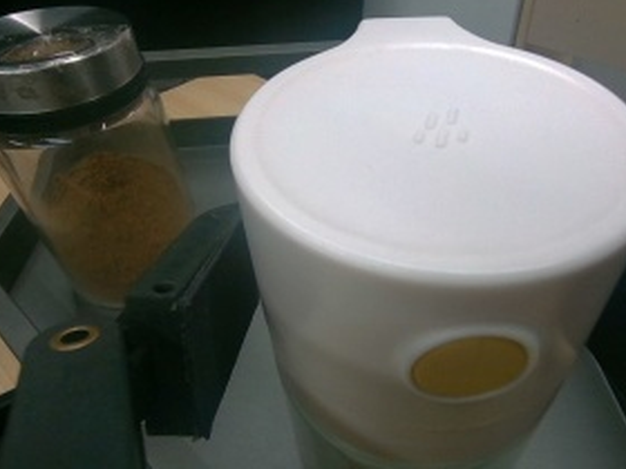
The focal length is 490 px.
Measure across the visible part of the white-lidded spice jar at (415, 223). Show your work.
Actual size ≈ 6.4 cm
Opposite edges: (309, 425), (508, 48)
Size in the image = √((508 − 309)² + (425 − 48)²) = 426 px
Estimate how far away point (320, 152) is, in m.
0.055
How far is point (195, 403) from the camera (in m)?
0.070
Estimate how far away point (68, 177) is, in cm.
16.0
